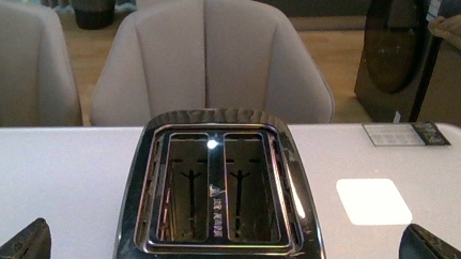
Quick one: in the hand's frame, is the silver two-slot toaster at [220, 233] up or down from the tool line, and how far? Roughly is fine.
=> 6 inches down
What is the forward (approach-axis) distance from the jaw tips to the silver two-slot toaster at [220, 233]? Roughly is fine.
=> around 6 inches
